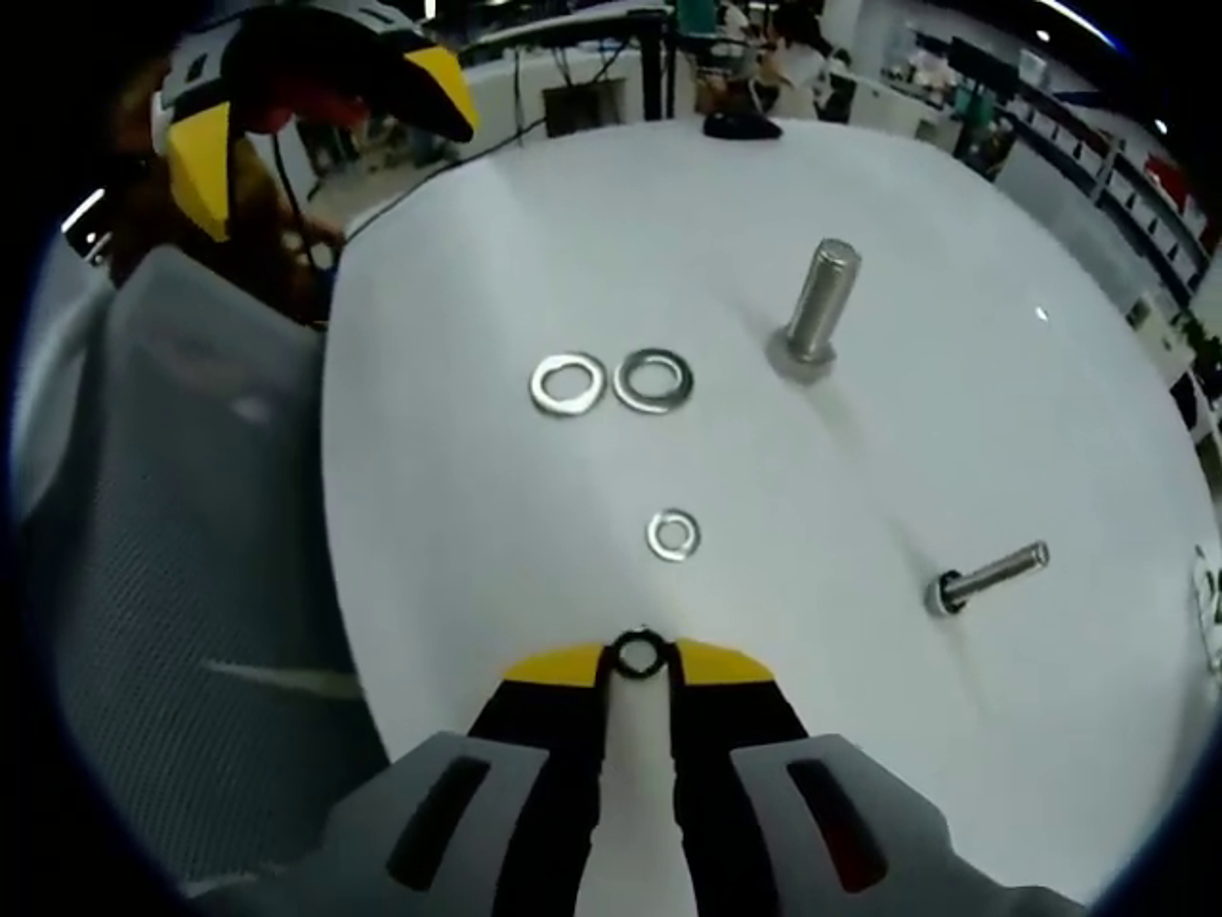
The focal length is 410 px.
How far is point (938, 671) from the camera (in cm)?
11.1
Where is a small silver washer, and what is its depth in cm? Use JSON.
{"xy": [575, 405], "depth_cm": 17.5}
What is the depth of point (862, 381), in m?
0.176
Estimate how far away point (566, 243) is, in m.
0.240
